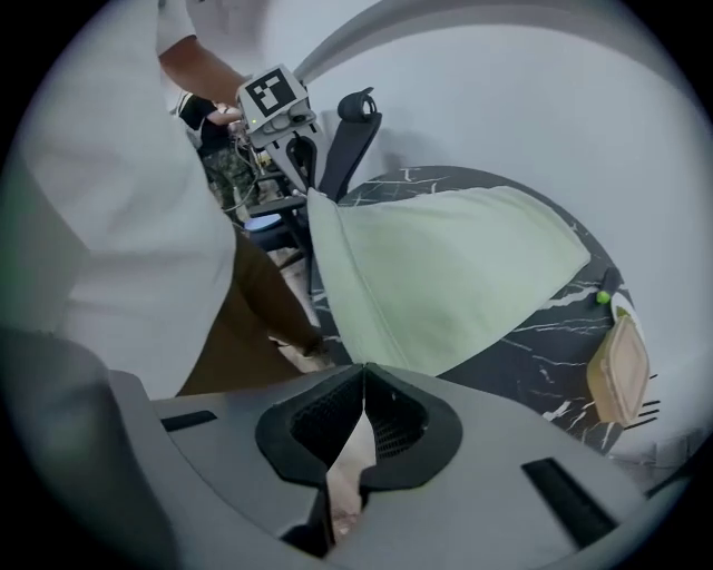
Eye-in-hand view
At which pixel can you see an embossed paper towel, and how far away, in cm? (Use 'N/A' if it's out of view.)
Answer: N/A
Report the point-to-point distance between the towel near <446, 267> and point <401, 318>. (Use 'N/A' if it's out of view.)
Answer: Approximately 10.2 cm.
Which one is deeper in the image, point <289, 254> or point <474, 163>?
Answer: Point <289, 254>.
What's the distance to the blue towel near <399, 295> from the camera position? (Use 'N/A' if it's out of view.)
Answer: N/A
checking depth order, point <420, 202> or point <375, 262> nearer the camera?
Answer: Point <375, 262>.
